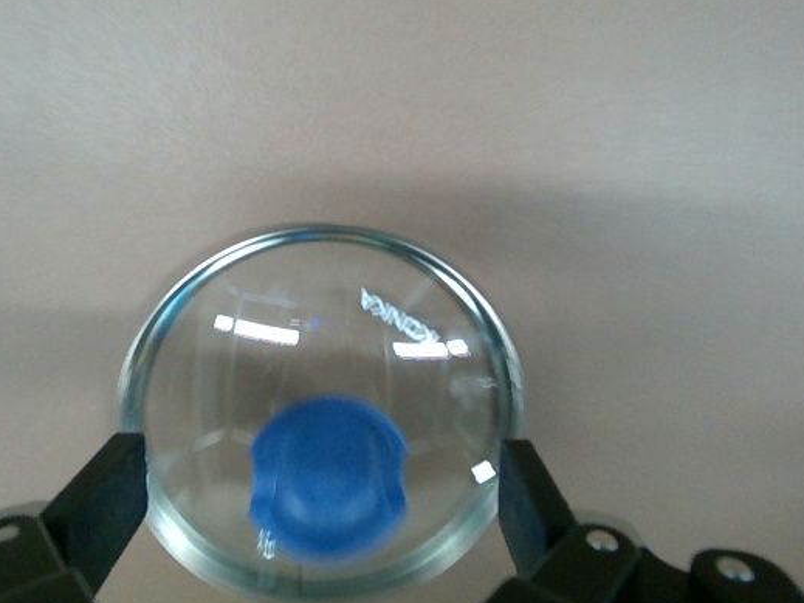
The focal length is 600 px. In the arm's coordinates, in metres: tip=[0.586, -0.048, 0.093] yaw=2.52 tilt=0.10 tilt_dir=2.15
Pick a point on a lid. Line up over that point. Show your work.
Lid: pixel (327, 317)
Spot straight below the gripper: (320, 413)
Gap right in the picture ≈ 0.005 m
Gap up in the picture ≈ 0.021 m
Picture right, in the arm's axes = (cos(yaw), sin(yaw)) = (cos(2.52), sin(2.52)) = (-0.813, 0.582)
Picture up, in the arm's axes = (-sin(yaw), cos(yaw)) = (-0.582, -0.813)
Move = gap right · picture right + gap up · picture up = 0.005 · (-0.813, 0.582) + 0.021 · (-0.582, -0.813) = (-0.016, -0.014) m
Goal = tip + move = (0.586, -0.048) + (-0.016, -0.014) = (0.570, -0.062) m
Length of the move = √((-0.016)² + (-0.014)²) = 0.021 m
Already lined up (within 0.02 m)? 0.021 ≥ 0.02, so no
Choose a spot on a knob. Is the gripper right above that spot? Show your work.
Knob: pixel (327, 476)
Spot straight below the gripper: (320, 413)
Gap right in the picture ≈ 0.002 m
Gap up in the picture ≈ -0.022 m
Picture right, in the arm's axes = (cos(yaw), sin(yaw)) = (cos(2.52), sin(2.52)) = (-0.813, 0.582)
Picture up, in the arm's axes = (-sin(yaw), cos(yaw)) = (-0.582, -0.813)
Move = gap right · picture right + gap up · picture up = 0.002 · (-0.813, 0.582) + (-0.022) · (-0.582, -0.813) = (0.011, 0.019) m
Goal = tip + move = (0.586, -0.048) + (0.011, 0.019) = (0.597, -0.029) m
Length of the move = √(0.011² + 0.019²) = 0.022 m
Lined up (within 0.02 m)? 0.022 ≥ 0.02, so no
